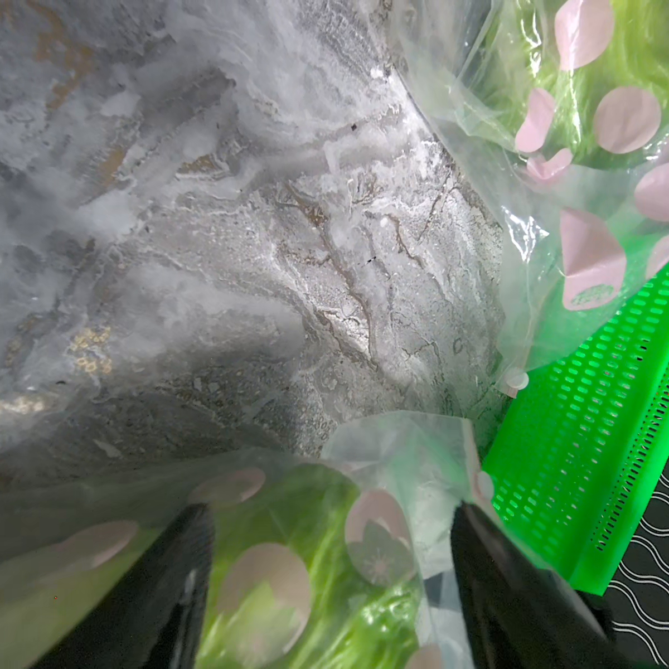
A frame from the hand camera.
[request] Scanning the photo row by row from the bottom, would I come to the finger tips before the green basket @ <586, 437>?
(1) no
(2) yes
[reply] 2
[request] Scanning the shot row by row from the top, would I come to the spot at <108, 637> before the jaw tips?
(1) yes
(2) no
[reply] 2
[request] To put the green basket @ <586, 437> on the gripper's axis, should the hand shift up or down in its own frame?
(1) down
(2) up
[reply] 1
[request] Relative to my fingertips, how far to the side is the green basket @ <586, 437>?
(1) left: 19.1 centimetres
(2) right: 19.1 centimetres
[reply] 2
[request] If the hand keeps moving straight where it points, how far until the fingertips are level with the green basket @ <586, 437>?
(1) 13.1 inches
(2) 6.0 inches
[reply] 2
